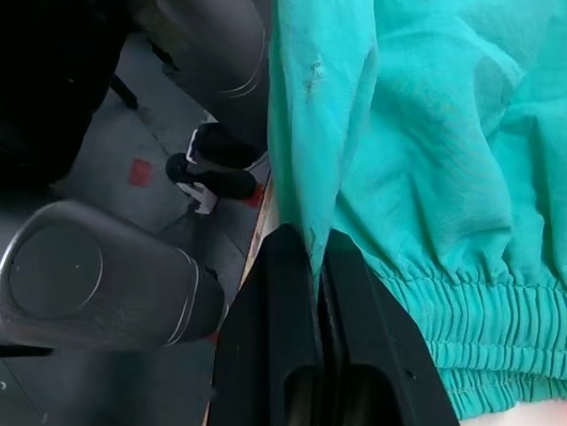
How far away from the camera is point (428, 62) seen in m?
0.110

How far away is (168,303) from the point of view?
33.8 centimetres

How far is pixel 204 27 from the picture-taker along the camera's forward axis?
1.016 feet

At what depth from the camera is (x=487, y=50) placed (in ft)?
0.374

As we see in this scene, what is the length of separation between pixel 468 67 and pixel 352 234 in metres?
0.052

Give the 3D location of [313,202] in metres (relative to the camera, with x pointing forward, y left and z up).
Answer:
(0.077, -0.005, 0.002)

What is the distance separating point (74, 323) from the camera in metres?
0.259

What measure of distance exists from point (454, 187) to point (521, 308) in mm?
35

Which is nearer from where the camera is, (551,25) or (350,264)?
(350,264)

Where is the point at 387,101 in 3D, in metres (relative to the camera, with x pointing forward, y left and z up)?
(0.115, -0.028, 0.030)

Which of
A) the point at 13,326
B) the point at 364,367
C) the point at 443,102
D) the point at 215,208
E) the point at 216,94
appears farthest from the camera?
the point at 215,208

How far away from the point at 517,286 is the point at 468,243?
1.6cm

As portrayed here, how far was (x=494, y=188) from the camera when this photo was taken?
10.8cm

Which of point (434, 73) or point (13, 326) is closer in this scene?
point (434, 73)

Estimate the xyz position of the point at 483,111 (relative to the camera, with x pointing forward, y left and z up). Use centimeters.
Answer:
(11.7, -5.5, 2.8)

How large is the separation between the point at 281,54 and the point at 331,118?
0.016 m

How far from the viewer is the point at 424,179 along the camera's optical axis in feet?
0.370

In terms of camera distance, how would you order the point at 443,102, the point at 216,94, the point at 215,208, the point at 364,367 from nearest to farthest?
1. the point at 364,367
2. the point at 443,102
3. the point at 216,94
4. the point at 215,208

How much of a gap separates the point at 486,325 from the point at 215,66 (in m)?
0.304

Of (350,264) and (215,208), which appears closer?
(350,264)

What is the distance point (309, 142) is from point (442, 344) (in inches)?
2.59

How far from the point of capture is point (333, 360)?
0.067 meters

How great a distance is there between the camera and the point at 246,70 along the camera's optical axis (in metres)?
0.374
